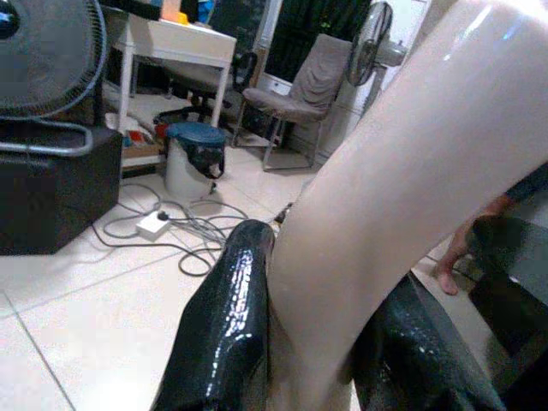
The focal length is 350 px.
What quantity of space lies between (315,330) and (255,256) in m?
0.017

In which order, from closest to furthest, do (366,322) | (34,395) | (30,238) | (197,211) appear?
(366,322) → (34,395) → (30,238) → (197,211)

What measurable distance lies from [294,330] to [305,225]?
2.0cm

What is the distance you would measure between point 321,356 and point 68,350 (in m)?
0.896

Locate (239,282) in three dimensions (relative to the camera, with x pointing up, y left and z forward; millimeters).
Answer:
(-14, 6, 58)

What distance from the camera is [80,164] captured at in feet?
3.074

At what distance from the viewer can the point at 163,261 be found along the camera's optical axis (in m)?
1.066

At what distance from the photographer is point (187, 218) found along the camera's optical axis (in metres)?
1.284

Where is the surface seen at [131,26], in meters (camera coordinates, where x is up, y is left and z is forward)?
(0.549, 0.453, 1.086)

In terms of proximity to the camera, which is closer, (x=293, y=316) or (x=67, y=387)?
(x=293, y=316)

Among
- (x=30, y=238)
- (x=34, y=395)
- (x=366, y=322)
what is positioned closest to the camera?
(x=366, y=322)

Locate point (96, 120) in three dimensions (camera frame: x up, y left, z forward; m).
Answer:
(0.275, 0.608, 1.171)

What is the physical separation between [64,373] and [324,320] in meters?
0.873

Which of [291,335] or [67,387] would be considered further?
[67,387]

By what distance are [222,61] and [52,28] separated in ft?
2.296

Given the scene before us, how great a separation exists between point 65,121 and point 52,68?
292 millimetres

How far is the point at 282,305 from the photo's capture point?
6.3 cm

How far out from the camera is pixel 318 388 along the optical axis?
0.221 ft

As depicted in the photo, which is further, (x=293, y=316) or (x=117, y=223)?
(x=117, y=223)

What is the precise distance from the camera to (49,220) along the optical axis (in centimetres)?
90.9

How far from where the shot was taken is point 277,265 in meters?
0.064

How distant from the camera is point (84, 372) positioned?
0.738 metres

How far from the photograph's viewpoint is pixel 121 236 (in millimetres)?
1103
